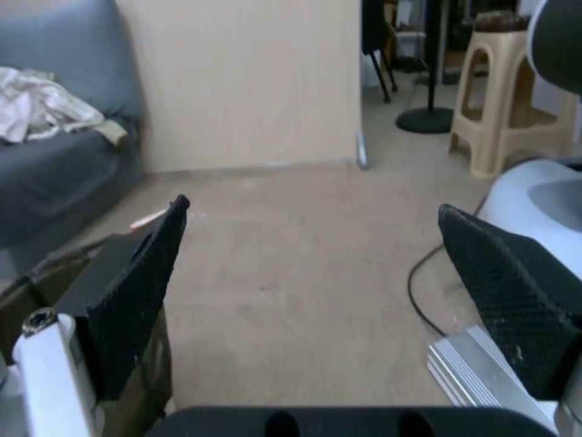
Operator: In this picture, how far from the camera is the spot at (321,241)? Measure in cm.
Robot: 98.9 centimeters
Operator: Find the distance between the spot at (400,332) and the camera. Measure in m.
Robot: 0.664 meters
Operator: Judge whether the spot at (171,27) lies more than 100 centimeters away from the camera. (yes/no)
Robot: Yes
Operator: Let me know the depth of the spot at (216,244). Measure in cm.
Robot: 104.7 centimeters
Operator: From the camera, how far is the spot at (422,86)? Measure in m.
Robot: 2.729 meters
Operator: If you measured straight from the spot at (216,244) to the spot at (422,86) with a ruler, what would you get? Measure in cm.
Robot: 244.2 centimeters
